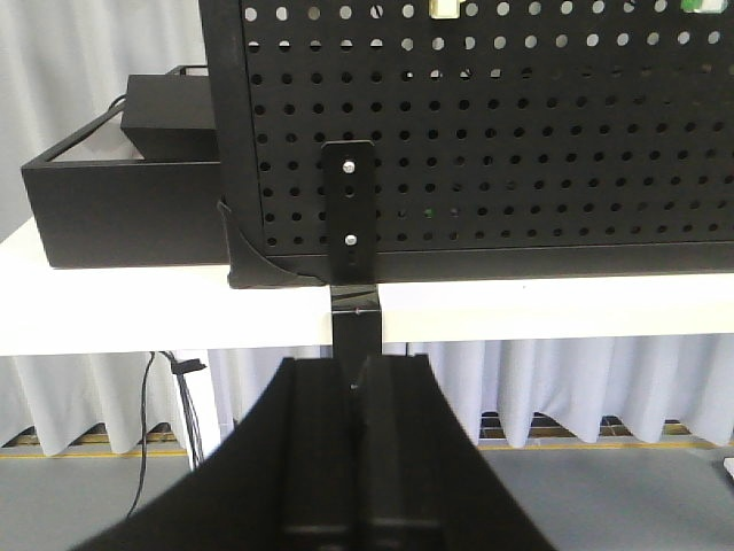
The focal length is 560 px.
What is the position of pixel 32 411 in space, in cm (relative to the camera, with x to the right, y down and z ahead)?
(-71.0, 35.5, 126.5)

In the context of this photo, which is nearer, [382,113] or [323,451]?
[323,451]

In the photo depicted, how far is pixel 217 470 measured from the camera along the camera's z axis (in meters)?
0.073

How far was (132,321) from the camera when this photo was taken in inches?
13.63

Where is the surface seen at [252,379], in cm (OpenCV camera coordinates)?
(-22.7, 29.0, 128.4)

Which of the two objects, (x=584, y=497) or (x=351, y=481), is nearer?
(x=351, y=481)

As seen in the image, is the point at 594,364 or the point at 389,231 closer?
the point at 389,231

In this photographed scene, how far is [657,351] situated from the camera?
4.110ft

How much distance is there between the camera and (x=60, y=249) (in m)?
0.382

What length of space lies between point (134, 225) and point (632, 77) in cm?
31.2

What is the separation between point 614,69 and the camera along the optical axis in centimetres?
30.7

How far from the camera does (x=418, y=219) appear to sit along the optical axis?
34.2 cm

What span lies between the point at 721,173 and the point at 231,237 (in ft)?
0.963

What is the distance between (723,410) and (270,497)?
155.1cm

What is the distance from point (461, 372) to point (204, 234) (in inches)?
39.12

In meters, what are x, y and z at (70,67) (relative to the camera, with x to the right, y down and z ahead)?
(-0.518, -0.338, 1.047)

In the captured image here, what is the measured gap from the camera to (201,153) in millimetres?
372

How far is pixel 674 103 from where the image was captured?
0.315m

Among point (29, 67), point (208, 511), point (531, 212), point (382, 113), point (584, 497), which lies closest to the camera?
point (208, 511)

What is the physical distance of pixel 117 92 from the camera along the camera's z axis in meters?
1.010

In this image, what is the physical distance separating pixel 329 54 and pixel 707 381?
1.362m

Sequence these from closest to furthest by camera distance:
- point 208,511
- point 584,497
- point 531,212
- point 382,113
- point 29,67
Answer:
point 208,511
point 382,113
point 531,212
point 29,67
point 584,497

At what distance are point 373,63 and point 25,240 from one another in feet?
0.985
